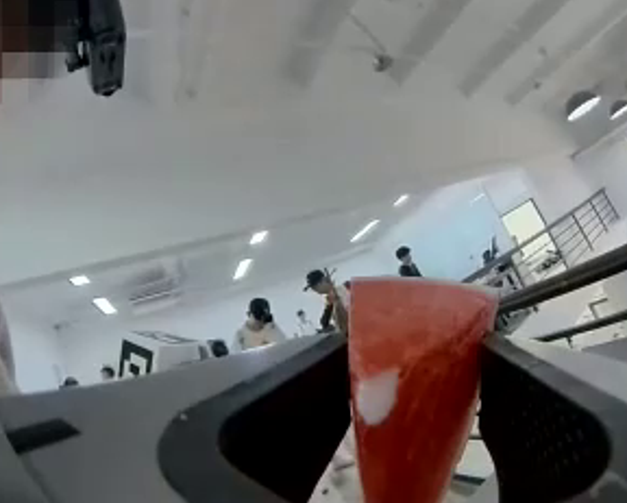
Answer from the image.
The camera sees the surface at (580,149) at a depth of 553.2 cm.
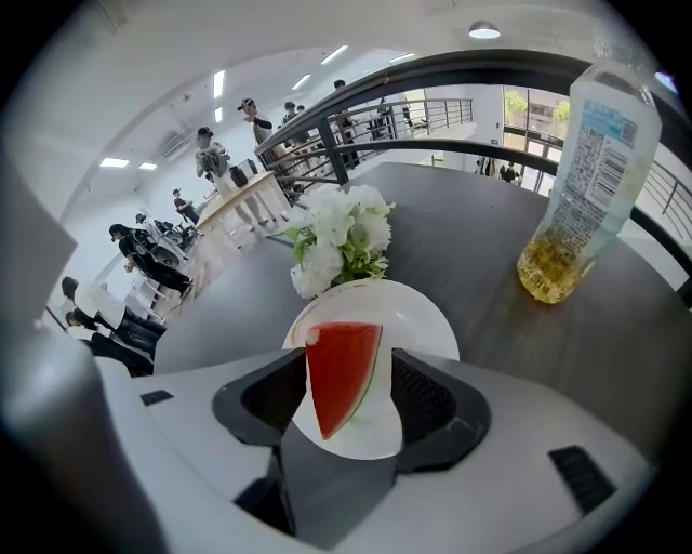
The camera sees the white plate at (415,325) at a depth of 12.3 cm.
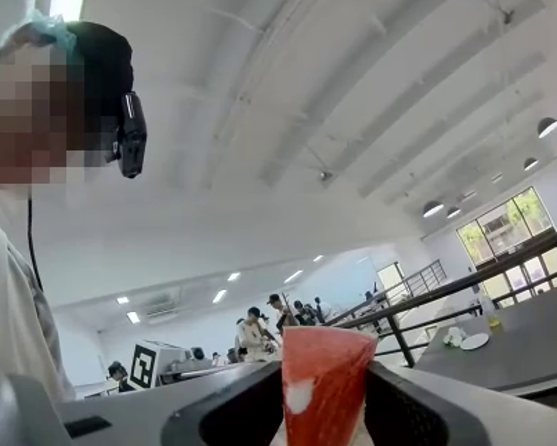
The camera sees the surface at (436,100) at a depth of 311.4 cm.
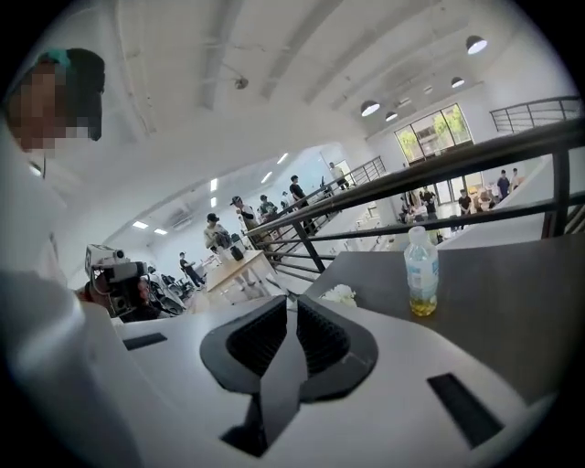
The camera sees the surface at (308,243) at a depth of 113.7 cm.
